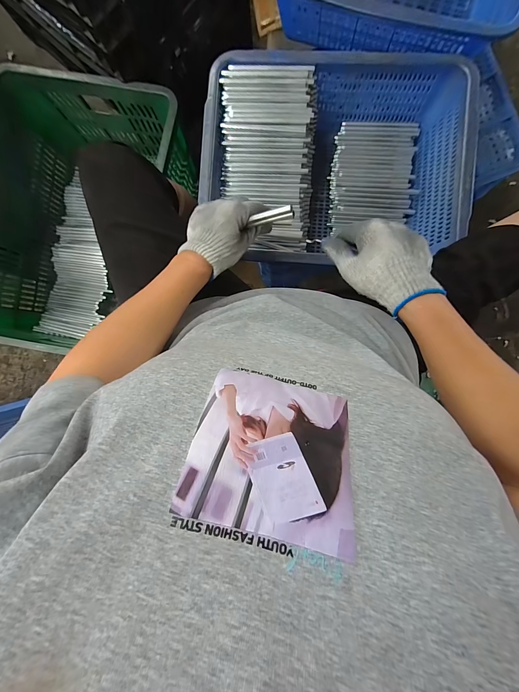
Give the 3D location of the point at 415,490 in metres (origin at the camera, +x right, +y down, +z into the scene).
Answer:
(0.087, 0.081, 0.156)

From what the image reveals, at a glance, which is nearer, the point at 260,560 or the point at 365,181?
the point at 260,560

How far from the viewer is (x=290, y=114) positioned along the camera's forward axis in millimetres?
486

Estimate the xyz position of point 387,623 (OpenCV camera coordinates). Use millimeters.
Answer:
(53, 116, 117)

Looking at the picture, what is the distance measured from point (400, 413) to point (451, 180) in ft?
1.610

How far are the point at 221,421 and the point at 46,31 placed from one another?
1.155 m

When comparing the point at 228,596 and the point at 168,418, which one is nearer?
the point at 228,596

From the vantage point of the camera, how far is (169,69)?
0.685m

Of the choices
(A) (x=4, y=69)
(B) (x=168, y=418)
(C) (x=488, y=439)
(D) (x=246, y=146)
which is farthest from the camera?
(A) (x=4, y=69)

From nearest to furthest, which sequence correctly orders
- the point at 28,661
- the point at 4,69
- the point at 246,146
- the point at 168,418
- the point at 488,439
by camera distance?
the point at 28,661, the point at 168,418, the point at 488,439, the point at 246,146, the point at 4,69

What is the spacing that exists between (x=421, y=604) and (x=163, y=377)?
0.602 ft

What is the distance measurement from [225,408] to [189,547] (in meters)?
0.073

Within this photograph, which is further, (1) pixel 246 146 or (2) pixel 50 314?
(2) pixel 50 314

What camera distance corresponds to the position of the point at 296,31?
1.819 feet

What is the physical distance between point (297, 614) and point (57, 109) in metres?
1.092

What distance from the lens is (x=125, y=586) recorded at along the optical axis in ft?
0.406

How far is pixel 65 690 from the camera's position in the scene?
0.101 metres

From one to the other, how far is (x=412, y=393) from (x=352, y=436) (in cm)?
6.5

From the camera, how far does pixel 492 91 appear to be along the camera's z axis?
58.1 cm

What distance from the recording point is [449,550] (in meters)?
0.138

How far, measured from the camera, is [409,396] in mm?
205

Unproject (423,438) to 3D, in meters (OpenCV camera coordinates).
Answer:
(0.105, 0.059, 0.179)

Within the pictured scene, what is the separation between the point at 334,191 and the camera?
1.838 feet
